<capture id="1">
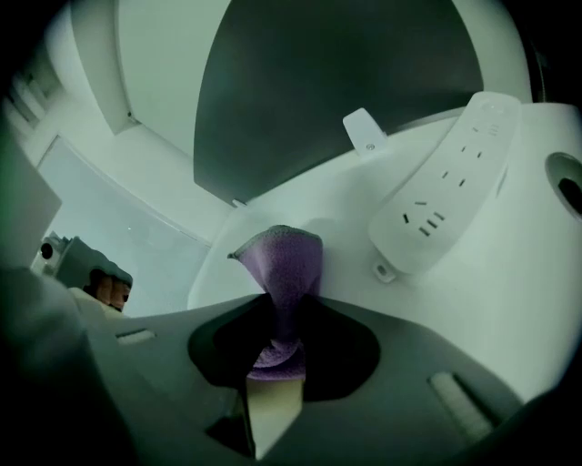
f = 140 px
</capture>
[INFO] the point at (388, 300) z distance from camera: 8.2 centimeters
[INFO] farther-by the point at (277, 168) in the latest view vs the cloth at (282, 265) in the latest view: 21.0 centimeters
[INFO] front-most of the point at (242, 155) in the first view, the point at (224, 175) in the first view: the point at (242, 155) in the first view
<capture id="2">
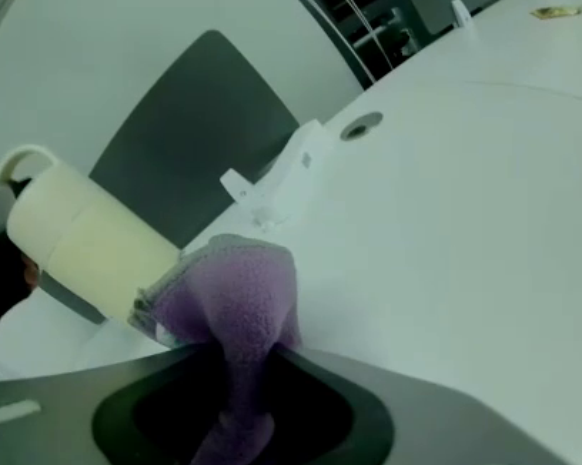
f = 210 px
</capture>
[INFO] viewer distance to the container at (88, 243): 8.9 centimeters
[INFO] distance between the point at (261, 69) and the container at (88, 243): 55.9 centimeters
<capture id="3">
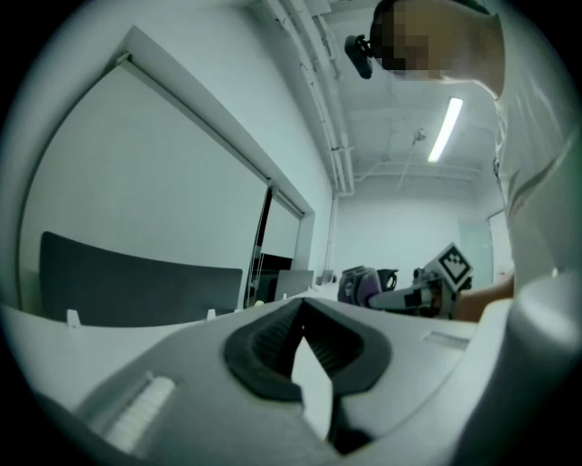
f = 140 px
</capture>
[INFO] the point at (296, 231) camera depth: 180.9 centimeters
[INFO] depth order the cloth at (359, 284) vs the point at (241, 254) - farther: the point at (241, 254)
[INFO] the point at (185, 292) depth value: 41.6 centimeters
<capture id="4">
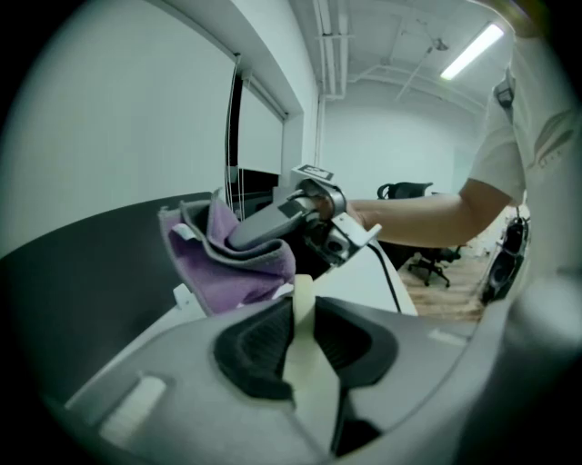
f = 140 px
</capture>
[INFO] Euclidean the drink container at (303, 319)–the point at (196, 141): 63.8 centimeters
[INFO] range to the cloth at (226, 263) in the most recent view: 10.4 centimeters
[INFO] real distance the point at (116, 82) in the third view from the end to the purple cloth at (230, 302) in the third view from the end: 63.4 centimeters
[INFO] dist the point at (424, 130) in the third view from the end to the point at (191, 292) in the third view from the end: 25.7 centimeters
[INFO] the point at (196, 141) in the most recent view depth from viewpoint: 40.0 centimeters
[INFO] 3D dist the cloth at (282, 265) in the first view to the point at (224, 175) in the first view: 42.9 centimeters
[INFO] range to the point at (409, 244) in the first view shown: 6.8 centimeters
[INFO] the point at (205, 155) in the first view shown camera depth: 33.0 centimeters
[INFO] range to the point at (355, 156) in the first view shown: 19.0 centimeters
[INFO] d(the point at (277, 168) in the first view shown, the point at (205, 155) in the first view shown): 22.3 centimeters
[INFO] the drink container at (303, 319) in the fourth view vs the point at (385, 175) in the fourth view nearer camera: the drink container at (303, 319) in the fourth view
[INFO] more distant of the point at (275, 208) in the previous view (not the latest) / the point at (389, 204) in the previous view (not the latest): the point at (389, 204) in the previous view (not the latest)
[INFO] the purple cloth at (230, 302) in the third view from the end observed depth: 9.6 centimeters
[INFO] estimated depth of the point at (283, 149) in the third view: 106.2 centimeters
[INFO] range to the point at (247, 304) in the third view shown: 98.0 centimeters
